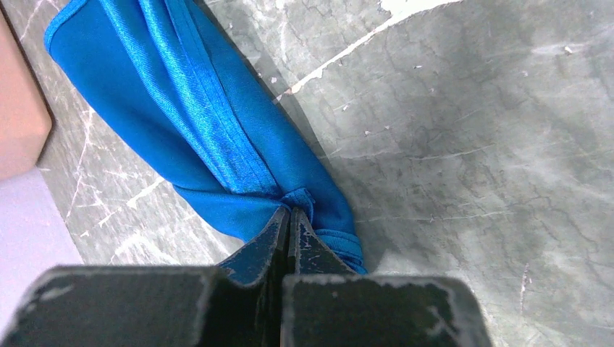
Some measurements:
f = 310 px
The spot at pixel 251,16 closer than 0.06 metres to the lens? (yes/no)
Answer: no
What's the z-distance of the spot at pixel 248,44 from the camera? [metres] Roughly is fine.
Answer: Approximately 0.15 metres.
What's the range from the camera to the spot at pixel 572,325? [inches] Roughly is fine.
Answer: Somewhere near 4 inches.
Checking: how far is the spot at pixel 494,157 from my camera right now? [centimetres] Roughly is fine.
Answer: I'd estimate 10 centimetres.
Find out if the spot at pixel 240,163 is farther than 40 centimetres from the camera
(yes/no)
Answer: no
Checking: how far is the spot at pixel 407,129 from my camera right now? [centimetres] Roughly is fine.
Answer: Roughly 12 centimetres from the viewpoint.
